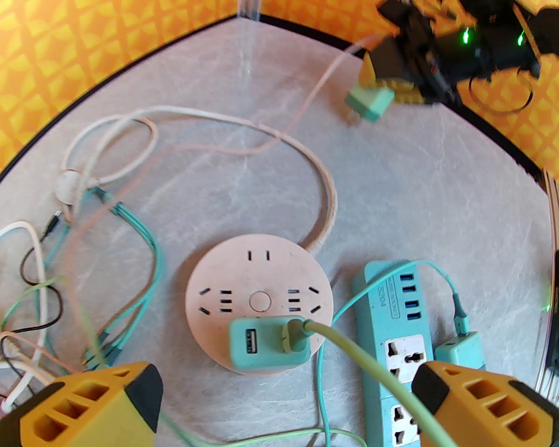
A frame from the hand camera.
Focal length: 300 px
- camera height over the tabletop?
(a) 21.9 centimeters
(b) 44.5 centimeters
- a
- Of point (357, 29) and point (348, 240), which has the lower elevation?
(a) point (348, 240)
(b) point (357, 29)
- a
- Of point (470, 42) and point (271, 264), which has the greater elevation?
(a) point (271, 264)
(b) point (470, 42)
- b
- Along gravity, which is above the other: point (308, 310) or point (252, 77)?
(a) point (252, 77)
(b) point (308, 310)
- b
